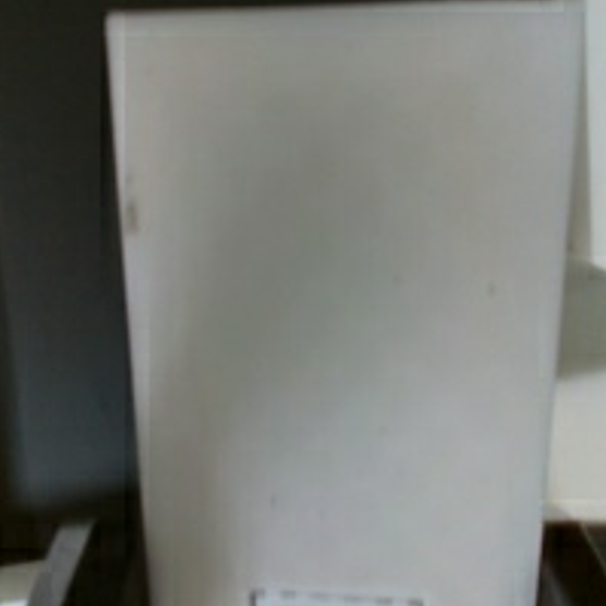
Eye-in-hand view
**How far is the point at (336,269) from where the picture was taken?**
0.065 meters

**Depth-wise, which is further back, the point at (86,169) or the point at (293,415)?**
the point at (86,169)

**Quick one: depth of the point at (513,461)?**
0.068 meters

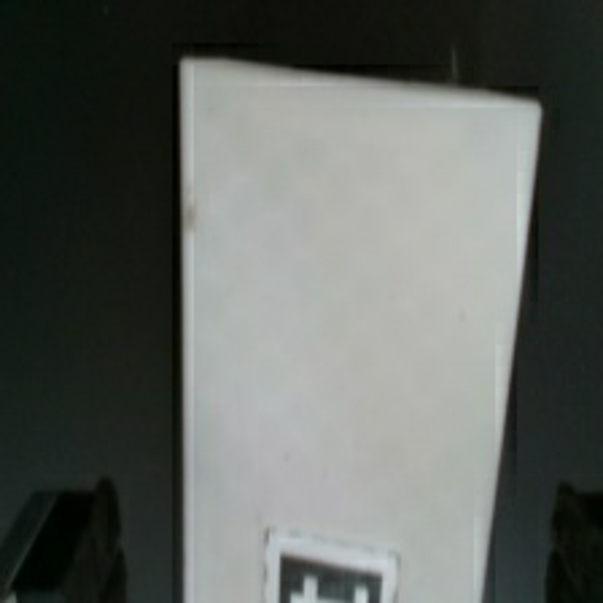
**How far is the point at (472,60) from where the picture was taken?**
0.094 meters

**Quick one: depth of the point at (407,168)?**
0.072 meters

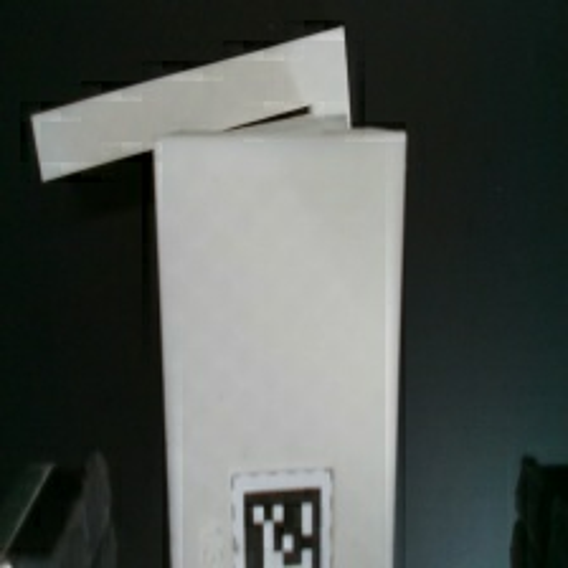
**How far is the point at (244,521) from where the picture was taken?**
0.100 meters

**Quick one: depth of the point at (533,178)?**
0.266 meters

